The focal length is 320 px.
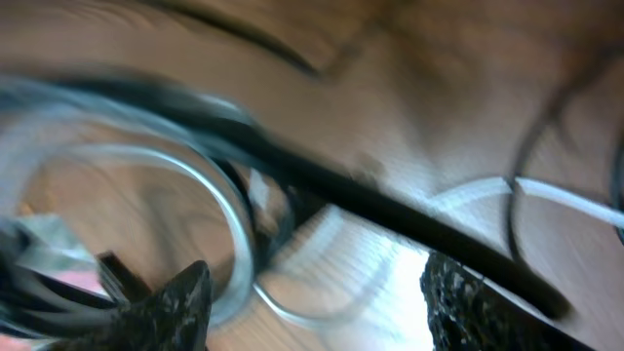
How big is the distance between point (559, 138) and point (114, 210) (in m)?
0.583

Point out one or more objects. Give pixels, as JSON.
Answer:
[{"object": "black strand", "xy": [390, 210]}]

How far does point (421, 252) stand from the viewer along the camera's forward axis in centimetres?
20.3

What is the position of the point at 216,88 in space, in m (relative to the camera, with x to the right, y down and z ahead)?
(-0.090, -0.084, 0.309)

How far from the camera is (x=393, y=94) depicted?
0.658 feet

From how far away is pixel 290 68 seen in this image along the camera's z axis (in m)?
0.249

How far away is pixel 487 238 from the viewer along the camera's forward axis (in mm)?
178

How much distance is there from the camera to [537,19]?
0.151 metres

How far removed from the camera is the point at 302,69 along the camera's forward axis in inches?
9.51

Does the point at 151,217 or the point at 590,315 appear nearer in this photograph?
the point at 590,315

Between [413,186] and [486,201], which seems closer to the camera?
[486,201]

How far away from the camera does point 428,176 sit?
0.194 meters

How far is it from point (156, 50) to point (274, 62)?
0.195 metres

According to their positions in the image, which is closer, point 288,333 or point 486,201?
point 486,201

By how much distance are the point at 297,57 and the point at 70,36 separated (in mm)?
513

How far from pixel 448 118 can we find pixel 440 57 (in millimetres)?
35

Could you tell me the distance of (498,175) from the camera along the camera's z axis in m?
0.170

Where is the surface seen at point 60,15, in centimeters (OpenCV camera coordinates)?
(-43.5, -27.9, 54.9)
